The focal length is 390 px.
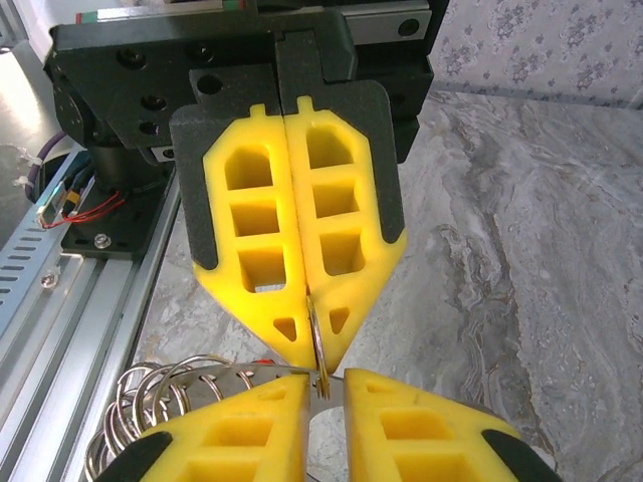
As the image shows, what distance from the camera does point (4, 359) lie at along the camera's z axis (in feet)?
0.91

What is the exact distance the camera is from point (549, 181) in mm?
489

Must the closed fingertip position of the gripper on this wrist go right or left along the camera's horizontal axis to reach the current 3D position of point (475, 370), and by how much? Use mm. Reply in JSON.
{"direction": "right", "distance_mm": 120}

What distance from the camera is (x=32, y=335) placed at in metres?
0.29

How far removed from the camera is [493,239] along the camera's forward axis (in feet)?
1.34

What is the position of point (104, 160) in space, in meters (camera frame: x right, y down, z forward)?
(-0.193, -0.072, 0.345)

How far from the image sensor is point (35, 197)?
1.247 ft

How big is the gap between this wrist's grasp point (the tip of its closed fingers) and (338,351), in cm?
0.9

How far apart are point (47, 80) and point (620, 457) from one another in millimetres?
719

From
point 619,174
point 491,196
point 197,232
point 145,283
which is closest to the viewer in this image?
point 197,232

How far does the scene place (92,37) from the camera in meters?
0.09

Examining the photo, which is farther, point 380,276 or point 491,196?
point 491,196

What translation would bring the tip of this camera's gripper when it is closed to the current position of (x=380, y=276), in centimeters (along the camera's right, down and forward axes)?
(1.3, -2.7, 0.1)

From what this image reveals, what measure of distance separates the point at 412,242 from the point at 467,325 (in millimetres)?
98

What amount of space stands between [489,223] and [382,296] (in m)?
0.17

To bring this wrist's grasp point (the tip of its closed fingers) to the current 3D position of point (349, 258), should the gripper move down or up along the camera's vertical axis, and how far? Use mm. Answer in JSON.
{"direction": "up", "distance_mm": 31}

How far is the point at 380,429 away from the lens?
0.212ft

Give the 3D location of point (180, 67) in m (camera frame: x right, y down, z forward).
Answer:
(-0.036, -0.044, 0.100)

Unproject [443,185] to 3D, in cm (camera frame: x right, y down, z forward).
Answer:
(14.2, -6.6, 46.0)

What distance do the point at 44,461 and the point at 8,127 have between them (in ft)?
1.25

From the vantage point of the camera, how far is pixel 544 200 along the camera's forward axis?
0.46 meters

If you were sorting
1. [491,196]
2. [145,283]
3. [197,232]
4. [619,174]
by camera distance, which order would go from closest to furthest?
[197,232], [145,283], [491,196], [619,174]

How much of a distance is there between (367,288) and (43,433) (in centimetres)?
27.0

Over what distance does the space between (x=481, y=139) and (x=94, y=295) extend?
0.49 metres

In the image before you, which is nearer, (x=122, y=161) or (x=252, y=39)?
(x=252, y=39)

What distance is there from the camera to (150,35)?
0.09 metres

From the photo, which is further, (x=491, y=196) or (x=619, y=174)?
(x=619, y=174)
